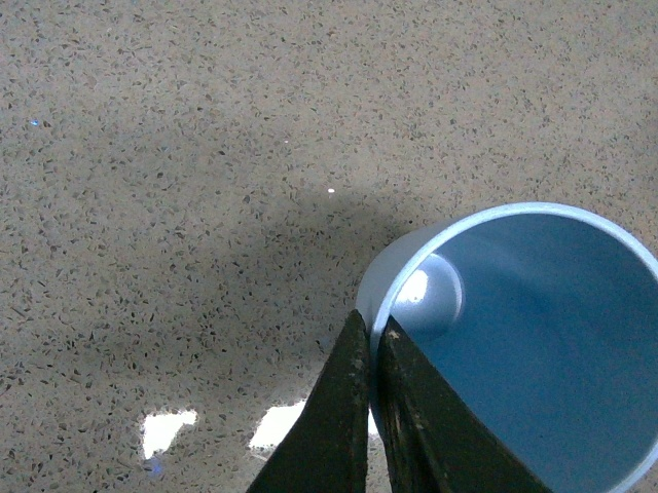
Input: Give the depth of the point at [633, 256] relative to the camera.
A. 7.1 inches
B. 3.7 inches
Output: B
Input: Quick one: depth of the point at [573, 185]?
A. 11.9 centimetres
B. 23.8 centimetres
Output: B
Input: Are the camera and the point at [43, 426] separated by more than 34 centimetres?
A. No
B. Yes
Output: A
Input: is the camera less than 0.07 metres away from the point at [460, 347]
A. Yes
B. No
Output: B
